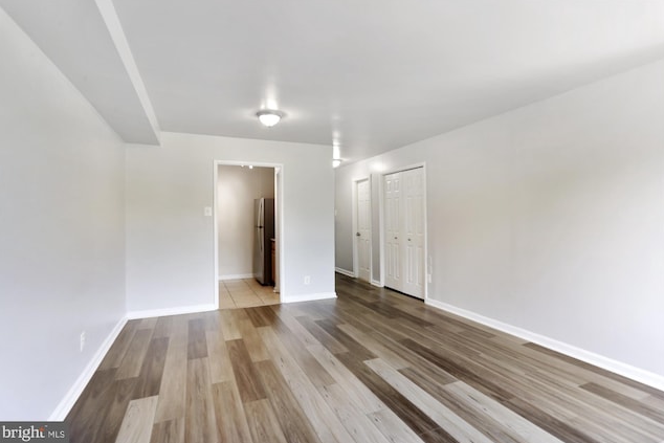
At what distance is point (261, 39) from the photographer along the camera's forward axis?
2.15 metres

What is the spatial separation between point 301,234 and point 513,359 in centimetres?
315

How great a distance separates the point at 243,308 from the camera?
4641 millimetres

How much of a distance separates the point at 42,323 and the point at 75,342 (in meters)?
0.59

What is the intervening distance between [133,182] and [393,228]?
155 inches

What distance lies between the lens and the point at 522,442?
6.12 ft

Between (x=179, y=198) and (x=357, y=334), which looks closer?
(x=357, y=334)

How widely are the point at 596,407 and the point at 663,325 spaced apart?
88 cm

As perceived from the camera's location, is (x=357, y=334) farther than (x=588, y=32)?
Yes

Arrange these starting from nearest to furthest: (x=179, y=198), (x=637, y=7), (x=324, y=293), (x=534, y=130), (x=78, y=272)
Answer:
1. (x=637, y=7)
2. (x=78, y=272)
3. (x=534, y=130)
4. (x=179, y=198)
5. (x=324, y=293)

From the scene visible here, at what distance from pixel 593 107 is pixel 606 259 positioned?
1301 millimetres

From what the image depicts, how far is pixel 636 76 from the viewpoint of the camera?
2610 mm

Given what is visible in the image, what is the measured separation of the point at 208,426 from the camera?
2.02m

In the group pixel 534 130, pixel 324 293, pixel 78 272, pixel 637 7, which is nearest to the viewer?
pixel 637 7

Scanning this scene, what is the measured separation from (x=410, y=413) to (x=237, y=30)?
8.67 feet

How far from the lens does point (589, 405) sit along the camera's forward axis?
223cm

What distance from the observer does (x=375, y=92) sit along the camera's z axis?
10.0ft

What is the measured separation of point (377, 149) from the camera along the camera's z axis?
18.1 feet

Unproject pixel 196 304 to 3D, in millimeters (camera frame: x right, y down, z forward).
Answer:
(-1821, 1111, 4469)

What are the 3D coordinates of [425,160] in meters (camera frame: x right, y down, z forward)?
(1.36, -0.88, 4.84)

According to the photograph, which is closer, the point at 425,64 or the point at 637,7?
the point at 637,7

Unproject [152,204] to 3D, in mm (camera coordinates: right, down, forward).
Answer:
(-2302, -215, 4265)

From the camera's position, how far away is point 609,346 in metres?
2.77
